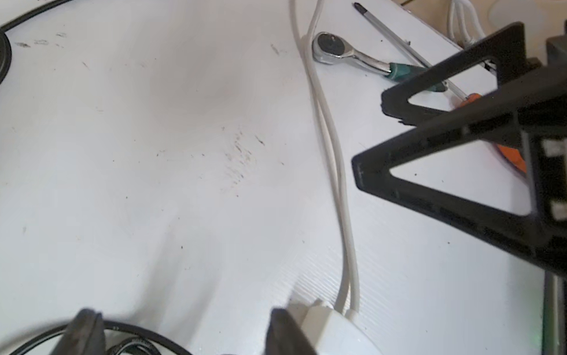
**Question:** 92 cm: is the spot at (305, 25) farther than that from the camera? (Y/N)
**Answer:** N

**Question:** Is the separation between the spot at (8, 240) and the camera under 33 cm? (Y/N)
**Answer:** Y

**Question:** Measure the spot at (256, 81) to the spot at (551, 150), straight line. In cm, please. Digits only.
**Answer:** 22.7

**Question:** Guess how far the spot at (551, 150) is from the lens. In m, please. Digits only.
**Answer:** 0.167

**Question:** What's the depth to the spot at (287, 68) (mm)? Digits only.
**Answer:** 371

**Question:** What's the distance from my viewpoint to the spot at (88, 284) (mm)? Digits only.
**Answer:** 239

